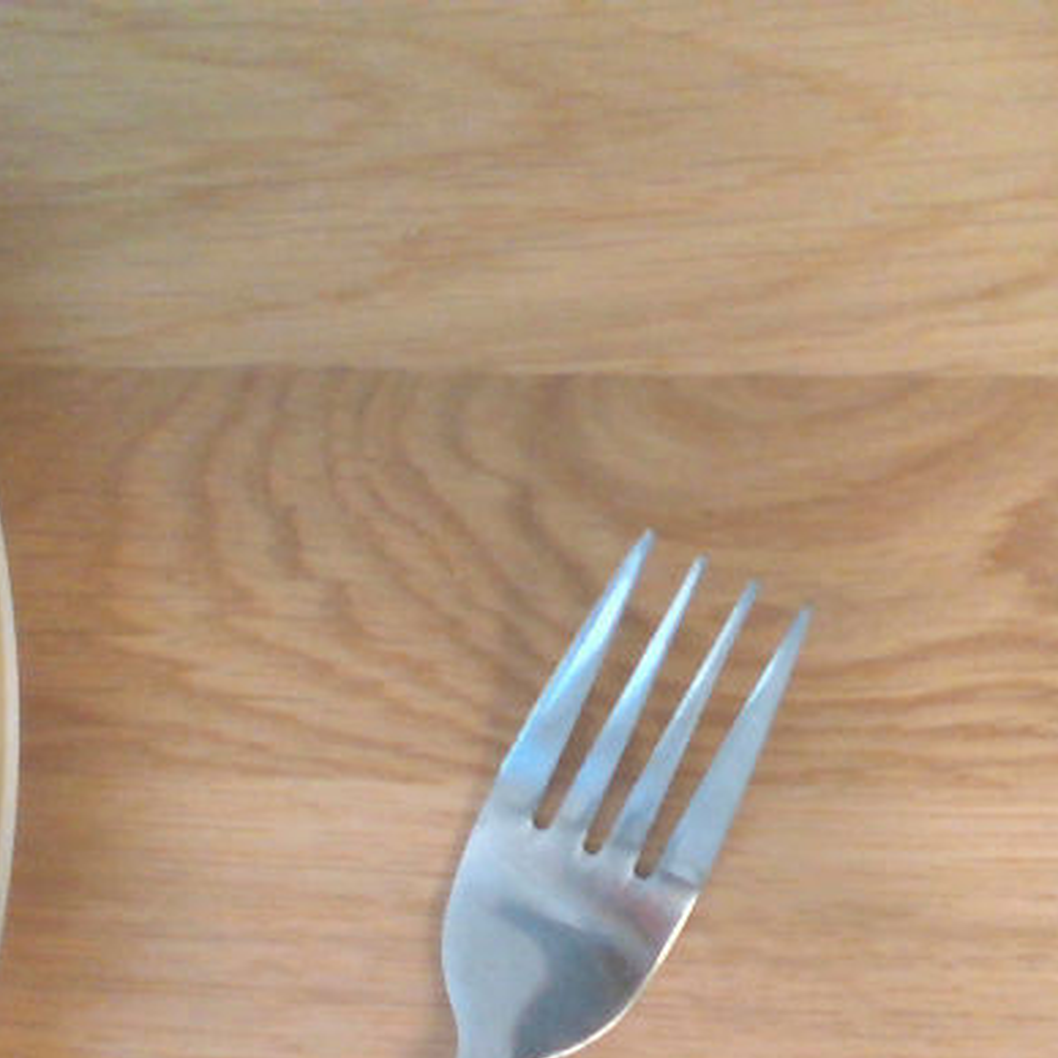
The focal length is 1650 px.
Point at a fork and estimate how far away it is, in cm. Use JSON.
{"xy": [557, 933], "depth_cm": 19.3}
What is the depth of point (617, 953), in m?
0.193
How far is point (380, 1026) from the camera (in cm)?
19.5
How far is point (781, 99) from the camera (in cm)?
20.2
